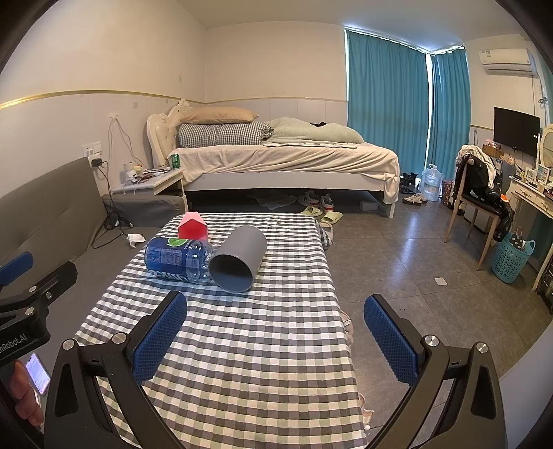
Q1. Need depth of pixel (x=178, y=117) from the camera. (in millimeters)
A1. around 1777mm

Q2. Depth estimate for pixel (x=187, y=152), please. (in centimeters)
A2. around 160.0cm

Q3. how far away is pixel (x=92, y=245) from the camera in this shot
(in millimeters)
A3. around 800mm

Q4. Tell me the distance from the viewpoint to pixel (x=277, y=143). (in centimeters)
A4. around 177.1cm

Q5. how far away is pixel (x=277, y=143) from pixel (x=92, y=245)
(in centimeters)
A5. around 160.9cm

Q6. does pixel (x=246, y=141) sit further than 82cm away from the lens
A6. yes

